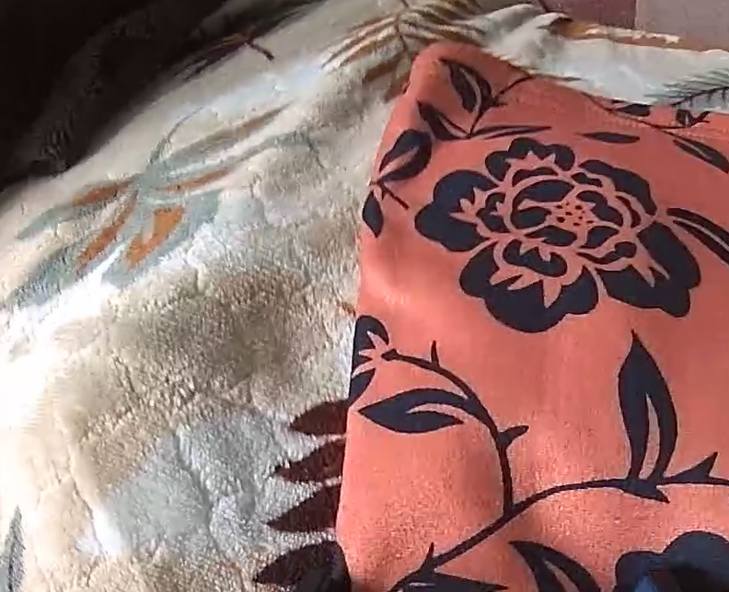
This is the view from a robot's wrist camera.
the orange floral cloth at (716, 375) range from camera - 0.11 m
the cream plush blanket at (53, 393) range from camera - 0.16 m
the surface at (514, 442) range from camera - 0.12 m
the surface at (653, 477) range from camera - 0.10 m
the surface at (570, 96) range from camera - 0.20 m
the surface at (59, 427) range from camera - 0.15 m
